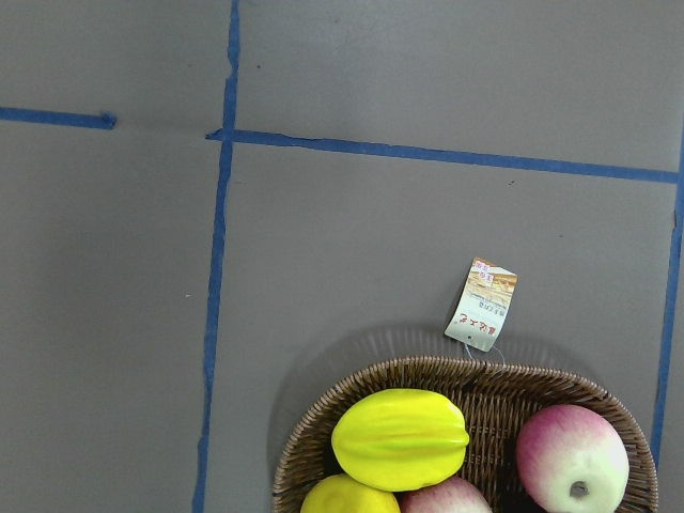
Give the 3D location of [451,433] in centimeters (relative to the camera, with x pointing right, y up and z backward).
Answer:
(8.0, -13.2, -36.4)

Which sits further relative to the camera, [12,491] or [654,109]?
[654,109]

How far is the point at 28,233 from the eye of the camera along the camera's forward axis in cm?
39.2

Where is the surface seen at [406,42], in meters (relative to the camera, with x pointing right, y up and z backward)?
(0.053, 0.178, -0.413)

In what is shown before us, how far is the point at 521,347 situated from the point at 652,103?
0.806 feet

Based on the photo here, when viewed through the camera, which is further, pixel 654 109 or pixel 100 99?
pixel 654 109

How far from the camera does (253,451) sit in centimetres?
41.4

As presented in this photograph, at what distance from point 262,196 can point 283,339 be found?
120mm

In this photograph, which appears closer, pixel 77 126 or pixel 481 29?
pixel 77 126

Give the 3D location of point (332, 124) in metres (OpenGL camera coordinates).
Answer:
(-0.009, 0.108, -0.410)

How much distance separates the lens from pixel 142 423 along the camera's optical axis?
406mm

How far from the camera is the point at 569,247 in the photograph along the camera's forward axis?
433 mm

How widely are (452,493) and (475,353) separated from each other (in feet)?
0.374

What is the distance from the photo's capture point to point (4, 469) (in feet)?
1.302

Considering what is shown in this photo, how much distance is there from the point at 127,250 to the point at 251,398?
15.8cm

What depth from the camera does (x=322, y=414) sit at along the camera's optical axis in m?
0.377

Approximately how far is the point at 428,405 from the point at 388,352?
62mm

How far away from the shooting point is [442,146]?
419mm

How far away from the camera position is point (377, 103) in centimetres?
41.3

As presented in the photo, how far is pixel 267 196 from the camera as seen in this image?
407 mm

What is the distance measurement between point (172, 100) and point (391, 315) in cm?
25.1
